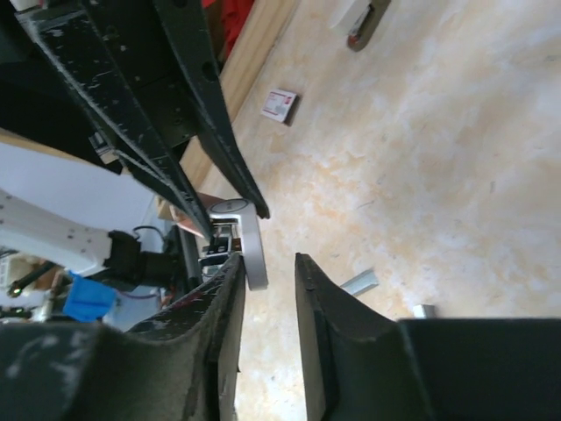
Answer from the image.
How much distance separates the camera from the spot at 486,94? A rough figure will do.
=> 23 centimetres
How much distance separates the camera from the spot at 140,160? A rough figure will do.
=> 19 centimetres
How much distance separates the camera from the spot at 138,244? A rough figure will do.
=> 59 centimetres
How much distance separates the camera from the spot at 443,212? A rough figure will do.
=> 24 centimetres
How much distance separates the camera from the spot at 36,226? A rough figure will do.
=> 45 centimetres
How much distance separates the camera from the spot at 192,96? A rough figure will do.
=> 17 centimetres
